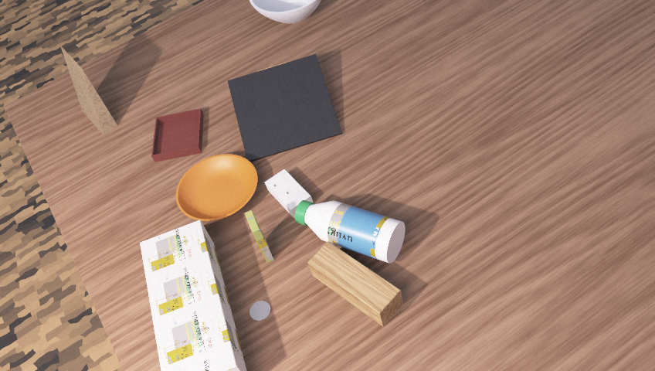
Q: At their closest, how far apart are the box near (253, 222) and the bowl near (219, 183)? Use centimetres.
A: 4.9
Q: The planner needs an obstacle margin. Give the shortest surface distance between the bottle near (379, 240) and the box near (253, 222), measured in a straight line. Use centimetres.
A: 4.4
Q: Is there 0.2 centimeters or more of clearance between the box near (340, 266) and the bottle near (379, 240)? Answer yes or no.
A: yes
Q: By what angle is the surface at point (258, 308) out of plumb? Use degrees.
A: 90
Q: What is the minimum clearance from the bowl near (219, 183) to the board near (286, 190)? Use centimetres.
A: 1.0
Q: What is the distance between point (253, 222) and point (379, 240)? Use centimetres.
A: 15.0
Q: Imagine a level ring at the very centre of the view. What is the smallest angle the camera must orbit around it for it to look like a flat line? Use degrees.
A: 50
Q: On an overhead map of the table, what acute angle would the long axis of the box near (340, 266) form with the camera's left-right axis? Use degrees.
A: 43
